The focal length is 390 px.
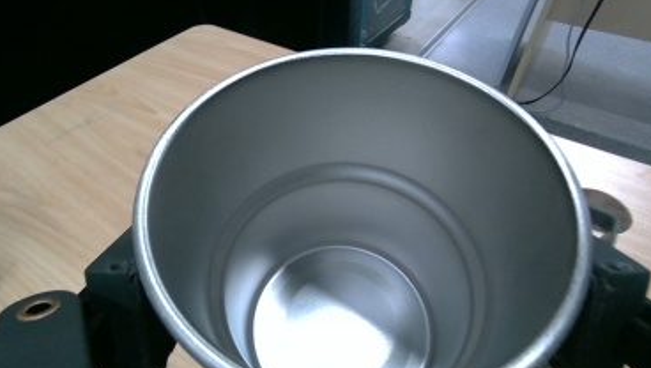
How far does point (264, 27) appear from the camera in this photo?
4.486ft

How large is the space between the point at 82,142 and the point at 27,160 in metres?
0.052

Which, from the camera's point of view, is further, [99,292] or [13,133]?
[13,133]

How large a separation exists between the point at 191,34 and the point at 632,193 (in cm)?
54.9

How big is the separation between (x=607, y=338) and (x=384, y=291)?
0.063 metres

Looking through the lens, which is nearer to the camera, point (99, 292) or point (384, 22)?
point (99, 292)

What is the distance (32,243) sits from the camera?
300mm

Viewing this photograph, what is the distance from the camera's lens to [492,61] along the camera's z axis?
5.672 feet

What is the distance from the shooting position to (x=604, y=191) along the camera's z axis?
1.111 feet

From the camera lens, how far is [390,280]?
125 millimetres

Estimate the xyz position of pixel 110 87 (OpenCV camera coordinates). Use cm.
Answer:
(-26.0, -11.7, 45.7)

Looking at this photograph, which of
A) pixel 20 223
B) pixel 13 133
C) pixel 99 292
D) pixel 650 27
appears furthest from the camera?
pixel 650 27

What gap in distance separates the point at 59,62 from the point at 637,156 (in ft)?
5.559

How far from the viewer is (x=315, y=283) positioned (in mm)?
126

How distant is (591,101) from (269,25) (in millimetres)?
1245

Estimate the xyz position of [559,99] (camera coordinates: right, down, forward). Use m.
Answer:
(0.903, -0.324, 1.513)

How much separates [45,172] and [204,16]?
93.5 cm

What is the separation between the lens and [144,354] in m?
0.070

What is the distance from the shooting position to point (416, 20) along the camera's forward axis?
1.999m

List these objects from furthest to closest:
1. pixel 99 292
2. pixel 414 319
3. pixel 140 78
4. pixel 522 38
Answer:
pixel 522 38, pixel 140 78, pixel 414 319, pixel 99 292

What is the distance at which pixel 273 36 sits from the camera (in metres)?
1.410

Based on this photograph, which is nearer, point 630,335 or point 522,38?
point 630,335

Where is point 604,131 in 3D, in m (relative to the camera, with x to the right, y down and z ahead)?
(0.977, -0.183, 1.379)
